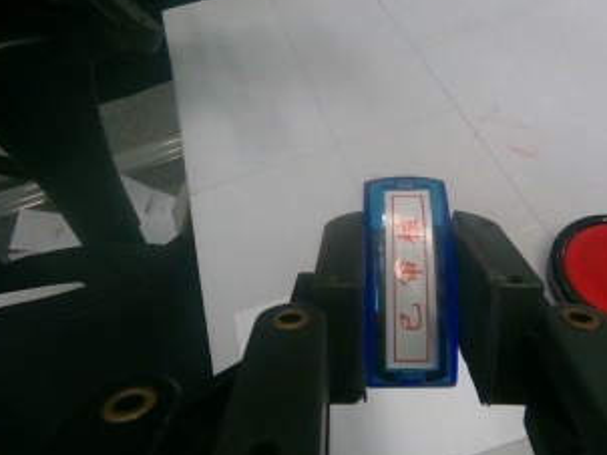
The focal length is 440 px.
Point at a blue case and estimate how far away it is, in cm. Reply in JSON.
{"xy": [409, 290], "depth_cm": 8.9}
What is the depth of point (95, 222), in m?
0.46
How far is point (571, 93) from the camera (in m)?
0.32
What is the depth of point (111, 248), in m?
0.37
